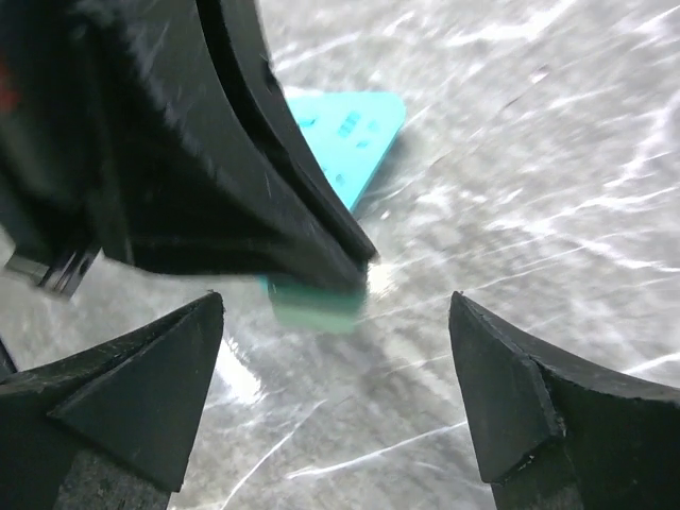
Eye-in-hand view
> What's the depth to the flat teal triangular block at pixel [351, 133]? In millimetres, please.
266 mm
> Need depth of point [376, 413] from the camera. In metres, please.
0.253 m
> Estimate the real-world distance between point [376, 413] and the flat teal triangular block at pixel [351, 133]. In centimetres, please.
17.5 cm
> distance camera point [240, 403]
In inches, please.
10.2 in
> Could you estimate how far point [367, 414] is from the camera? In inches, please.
10.0 in
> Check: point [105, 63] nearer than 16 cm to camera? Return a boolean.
true
